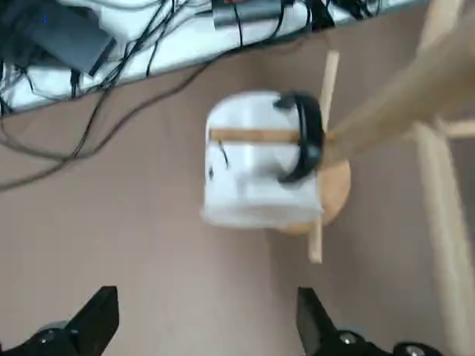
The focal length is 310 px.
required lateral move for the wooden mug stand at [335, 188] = right
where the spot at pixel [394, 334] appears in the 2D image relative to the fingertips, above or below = below
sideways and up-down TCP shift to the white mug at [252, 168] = right 2.4 cm, up 6.1 cm
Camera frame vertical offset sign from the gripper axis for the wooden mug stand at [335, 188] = up
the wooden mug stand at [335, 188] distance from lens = 39.9 cm
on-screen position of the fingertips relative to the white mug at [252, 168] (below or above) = below
